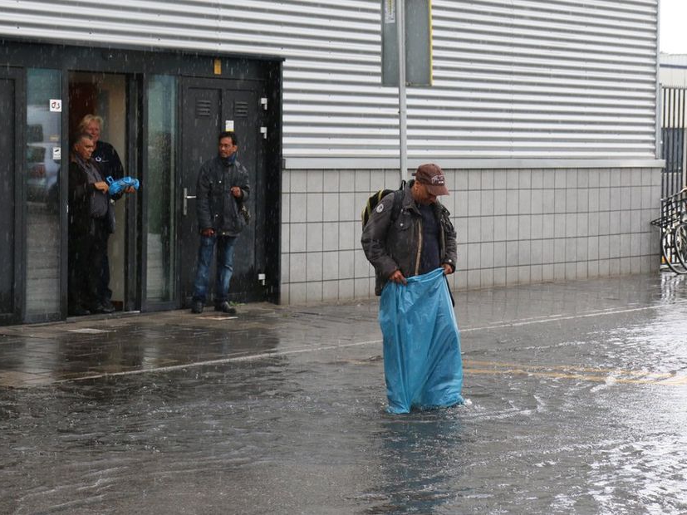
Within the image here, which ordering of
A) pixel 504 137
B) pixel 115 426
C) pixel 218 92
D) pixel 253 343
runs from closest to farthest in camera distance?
pixel 115 426 → pixel 253 343 → pixel 218 92 → pixel 504 137

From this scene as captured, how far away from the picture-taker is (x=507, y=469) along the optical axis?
25.8ft

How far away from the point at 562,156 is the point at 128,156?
6.87 m

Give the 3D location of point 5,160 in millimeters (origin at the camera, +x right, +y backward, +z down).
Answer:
(-3046, -13783, -872)

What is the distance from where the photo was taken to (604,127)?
20552mm

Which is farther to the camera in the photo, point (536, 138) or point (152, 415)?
point (536, 138)

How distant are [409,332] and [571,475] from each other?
7.63 feet

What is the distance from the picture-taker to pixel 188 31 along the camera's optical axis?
1522cm

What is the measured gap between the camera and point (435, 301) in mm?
9936

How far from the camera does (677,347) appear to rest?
12.9 meters

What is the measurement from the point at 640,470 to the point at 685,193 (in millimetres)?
14325

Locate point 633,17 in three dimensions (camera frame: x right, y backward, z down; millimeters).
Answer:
(3967, -20910, -3291)

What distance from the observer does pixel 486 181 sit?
18604 mm

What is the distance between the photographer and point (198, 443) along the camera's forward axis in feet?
28.1

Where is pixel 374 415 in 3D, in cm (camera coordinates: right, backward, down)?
(19, -959, 99)

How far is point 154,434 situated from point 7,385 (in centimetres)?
227

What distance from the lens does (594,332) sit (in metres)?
14.1

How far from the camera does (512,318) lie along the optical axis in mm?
15300

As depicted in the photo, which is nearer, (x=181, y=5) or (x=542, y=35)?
(x=181, y=5)

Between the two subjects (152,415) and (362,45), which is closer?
(152,415)

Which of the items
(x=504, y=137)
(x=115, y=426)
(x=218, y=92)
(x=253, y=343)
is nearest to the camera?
(x=115, y=426)

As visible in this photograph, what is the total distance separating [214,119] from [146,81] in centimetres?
99

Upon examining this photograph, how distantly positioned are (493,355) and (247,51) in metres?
4.90
